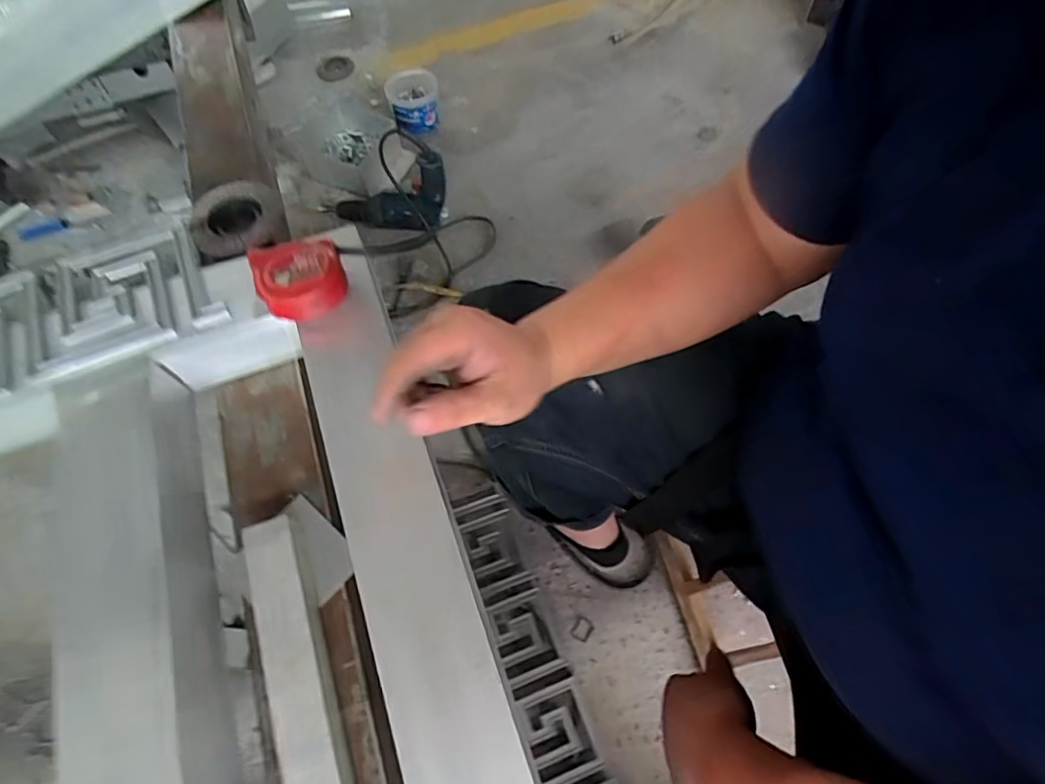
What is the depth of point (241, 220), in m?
0.56
